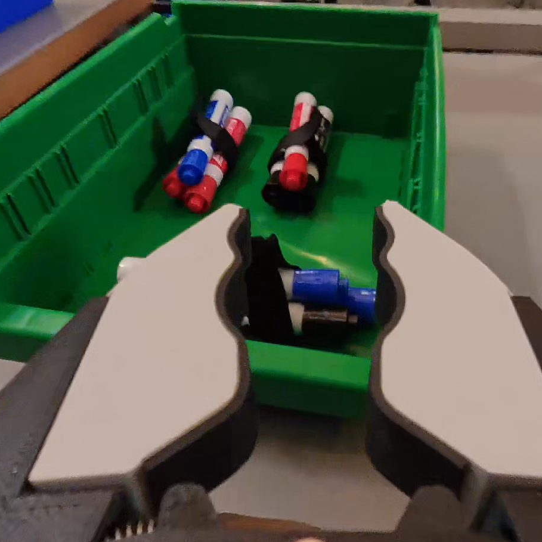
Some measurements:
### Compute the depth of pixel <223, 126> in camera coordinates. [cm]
Pixel <223, 126> sits about 38.0 cm away.

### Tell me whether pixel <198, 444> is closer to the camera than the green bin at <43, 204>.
Yes.

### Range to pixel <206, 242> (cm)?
Approximately 11.1 cm.

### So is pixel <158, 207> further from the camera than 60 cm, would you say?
No.

